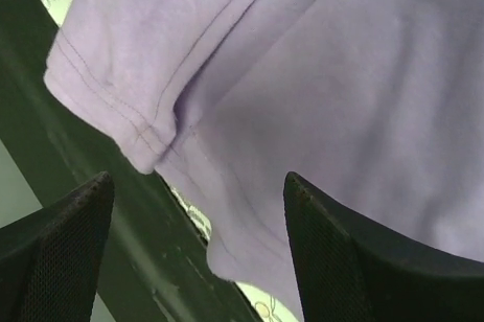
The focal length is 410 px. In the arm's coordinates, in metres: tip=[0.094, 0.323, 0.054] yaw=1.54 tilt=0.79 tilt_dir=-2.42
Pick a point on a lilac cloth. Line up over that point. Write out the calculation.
Lilac cloth: at (327, 26)
Where the gripper would land: (251, 147)
Offset right in the picture ≈ 0.029 m
Offset up in the picture ≈ 0.053 m
Picture right, in the arm's axes = (cos(yaw), sin(yaw)) = (cos(1.54), sin(1.54)) = (0.031, 1.000)
Picture up, in the arm's axes = (-sin(yaw), cos(yaw)) = (-1.000, 0.031)
Move = offset right × picture right + offset up × picture up = 0.029 × (0.031, 1.000) + 0.053 × (-1.000, 0.031) = (-0.052, 0.031) m
Target = tip + move = (0.094, 0.323) + (-0.052, 0.031) = (0.042, 0.354) m
Length of the move = √((-0.052)² + 0.031²) = 0.061 m
Lined up before moving (within 0.02 m)? 0.061 ≥ 0.02, so no
